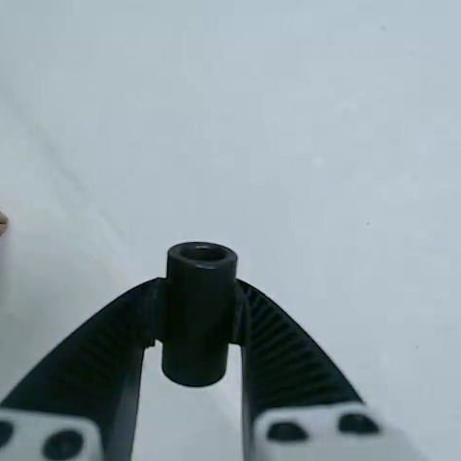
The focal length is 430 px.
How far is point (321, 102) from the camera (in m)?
0.301
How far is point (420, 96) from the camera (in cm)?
29.8
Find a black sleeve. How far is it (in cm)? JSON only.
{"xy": [199, 313], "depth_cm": 12.4}
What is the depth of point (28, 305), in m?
0.304
